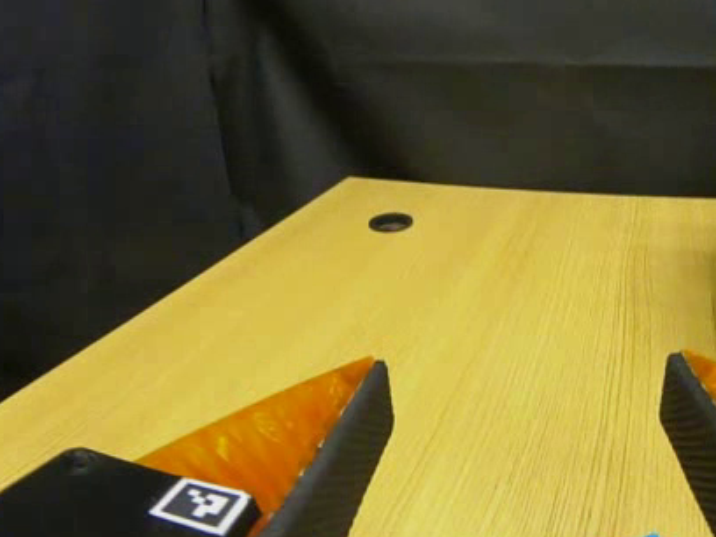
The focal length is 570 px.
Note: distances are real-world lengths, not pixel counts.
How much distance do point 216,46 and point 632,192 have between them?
0.676 metres

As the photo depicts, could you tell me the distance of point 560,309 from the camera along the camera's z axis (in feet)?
1.389

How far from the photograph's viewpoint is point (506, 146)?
2.332ft

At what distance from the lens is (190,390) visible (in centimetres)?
39.6

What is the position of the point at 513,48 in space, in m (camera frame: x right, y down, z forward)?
(0.190, -0.318, 0.644)

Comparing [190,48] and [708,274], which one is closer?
[708,274]

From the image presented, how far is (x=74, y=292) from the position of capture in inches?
30.53

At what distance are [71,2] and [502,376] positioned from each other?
74.7 cm

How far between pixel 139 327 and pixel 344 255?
217 millimetres

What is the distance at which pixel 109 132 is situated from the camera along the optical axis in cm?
75.7

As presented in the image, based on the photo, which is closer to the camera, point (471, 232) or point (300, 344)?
point (300, 344)

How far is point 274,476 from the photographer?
4.26 inches

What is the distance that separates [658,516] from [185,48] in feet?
2.889

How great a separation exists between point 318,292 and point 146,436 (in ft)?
0.712

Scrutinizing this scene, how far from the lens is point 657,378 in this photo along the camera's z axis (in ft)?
1.089

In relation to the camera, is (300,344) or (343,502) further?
(300,344)

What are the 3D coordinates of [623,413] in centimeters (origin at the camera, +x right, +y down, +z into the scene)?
(15.4, 11.0, 31.4)

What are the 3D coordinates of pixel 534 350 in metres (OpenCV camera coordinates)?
(0.121, 0.069, 0.387)

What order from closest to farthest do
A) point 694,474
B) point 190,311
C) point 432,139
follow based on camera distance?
point 694,474, point 190,311, point 432,139

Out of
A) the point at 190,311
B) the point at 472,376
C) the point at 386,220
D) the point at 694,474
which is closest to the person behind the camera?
the point at 694,474

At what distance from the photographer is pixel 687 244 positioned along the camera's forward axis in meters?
0.469

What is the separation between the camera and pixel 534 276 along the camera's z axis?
47.5 cm

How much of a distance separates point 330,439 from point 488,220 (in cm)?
50.4
